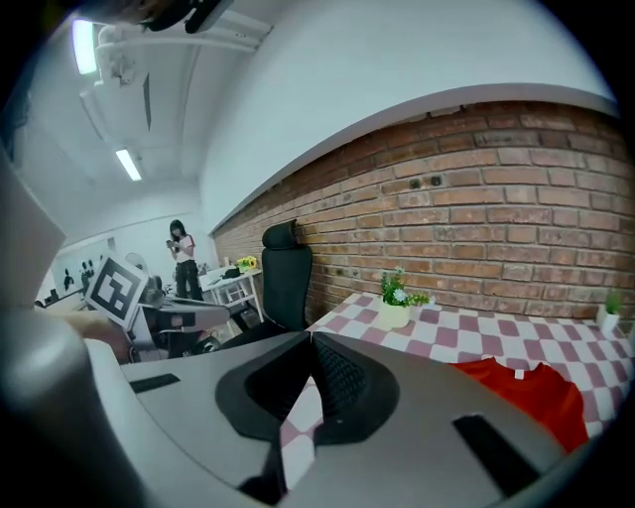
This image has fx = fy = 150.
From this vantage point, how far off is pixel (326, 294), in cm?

89.4 centimetres.

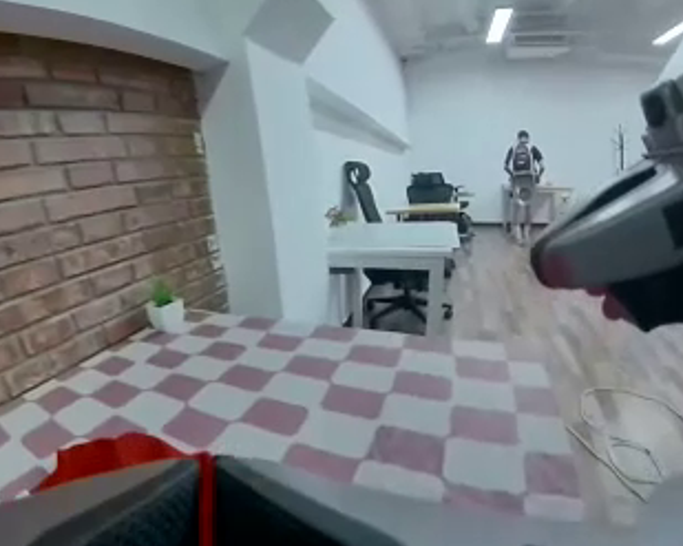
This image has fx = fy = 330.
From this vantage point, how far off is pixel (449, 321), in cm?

272.4 centimetres.

